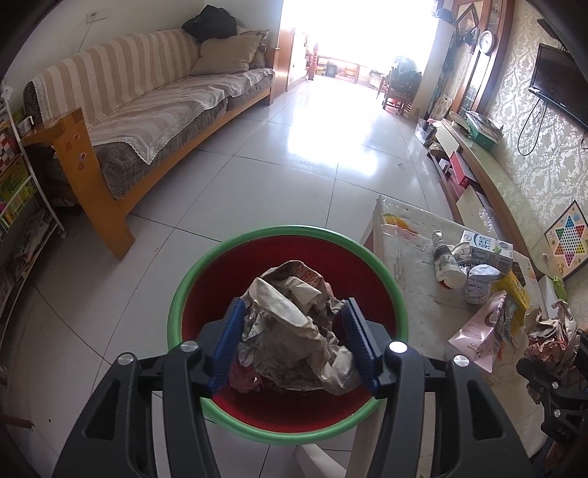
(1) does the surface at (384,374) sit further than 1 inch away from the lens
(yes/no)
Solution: yes
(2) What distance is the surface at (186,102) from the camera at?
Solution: Looks like 30.6 inches.
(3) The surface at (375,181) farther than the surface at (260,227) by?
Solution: 13.3 inches, approximately.
